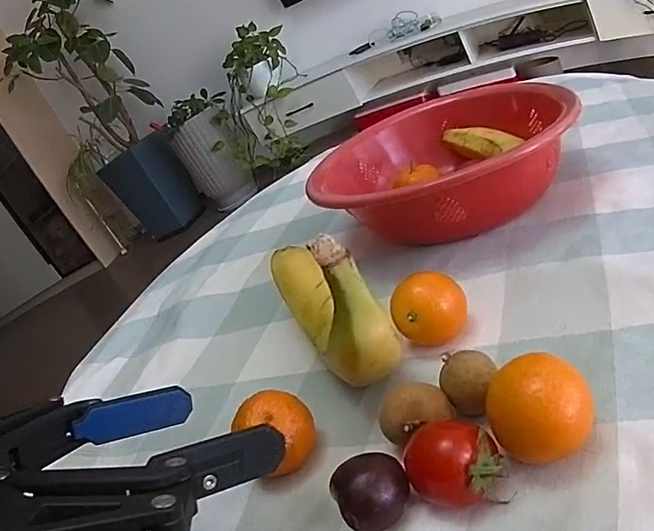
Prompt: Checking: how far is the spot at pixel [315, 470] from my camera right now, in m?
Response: Approximately 0.214m.

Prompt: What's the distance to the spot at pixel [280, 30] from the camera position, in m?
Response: The depth is 2.190m.

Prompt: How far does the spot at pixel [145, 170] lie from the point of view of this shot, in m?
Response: The depth is 2.433m.

